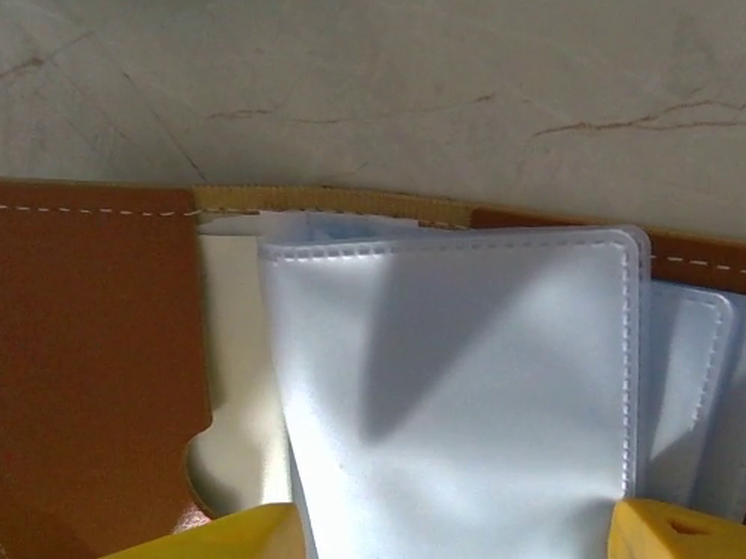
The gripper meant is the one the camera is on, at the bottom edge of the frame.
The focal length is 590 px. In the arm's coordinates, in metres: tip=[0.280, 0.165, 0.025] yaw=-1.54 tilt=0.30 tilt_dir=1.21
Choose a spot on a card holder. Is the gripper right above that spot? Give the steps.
Card holder: pixel (440, 356)
Where the gripper would land: (468, 506)
Offset right in the picture ≈ -0.004 m
Offset up in the picture ≈ 0.028 m
Picture right, in the arm's axes = (cos(yaw), sin(yaw)) = (cos(-1.54), sin(-1.54)) = (0.031, -1.000)
Picture up, in the arm's axes = (-sin(yaw), cos(yaw)) = (1.000, 0.031)
Move = offset right × picture right + offset up × picture up = -0.004 × (0.031, -1.000) + 0.028 × (1.000, 0.031) = (0.028, 0.005) m
Goal = tip + move = (0.280, 0.165) + (0.028, 0.005) = (0.308, 0.170) m
Distance to move = √(0.028² + 0.005²) = 0.028 m
Lined up (within 0.02 m)? 0.028 ≥ 0.02, so no
